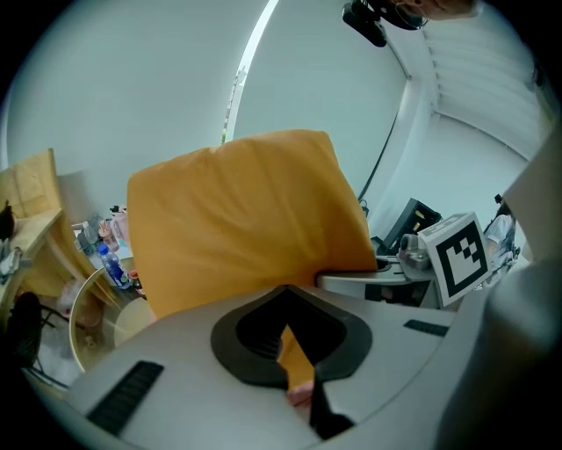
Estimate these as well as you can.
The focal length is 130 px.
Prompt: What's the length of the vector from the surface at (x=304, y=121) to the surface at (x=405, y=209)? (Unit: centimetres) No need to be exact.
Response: 193 cm

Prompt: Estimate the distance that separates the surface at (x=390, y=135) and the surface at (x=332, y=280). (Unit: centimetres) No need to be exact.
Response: 199 cm

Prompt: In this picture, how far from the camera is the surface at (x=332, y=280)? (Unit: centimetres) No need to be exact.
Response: 12 cm

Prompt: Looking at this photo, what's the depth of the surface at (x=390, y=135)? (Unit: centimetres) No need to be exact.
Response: 118 cm

